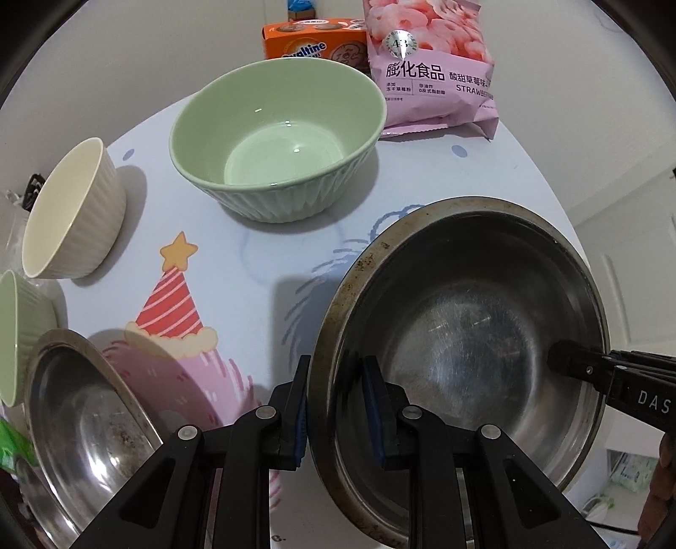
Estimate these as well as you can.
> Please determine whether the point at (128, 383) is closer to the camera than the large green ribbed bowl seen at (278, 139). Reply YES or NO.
YES
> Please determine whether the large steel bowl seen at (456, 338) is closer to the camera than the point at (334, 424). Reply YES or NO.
NO
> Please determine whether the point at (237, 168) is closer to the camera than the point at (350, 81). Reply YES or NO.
NO
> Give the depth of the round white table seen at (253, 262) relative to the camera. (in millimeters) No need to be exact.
Depth: 149 mm.
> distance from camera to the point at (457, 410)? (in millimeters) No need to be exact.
138 mm.
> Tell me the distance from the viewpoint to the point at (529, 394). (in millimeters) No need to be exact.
About 140 mm.
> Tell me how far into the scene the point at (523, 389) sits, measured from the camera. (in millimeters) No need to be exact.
It's roughly 142 mm from the lens.
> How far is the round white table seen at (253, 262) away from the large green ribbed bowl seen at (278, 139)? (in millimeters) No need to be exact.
It's about 99 mm.
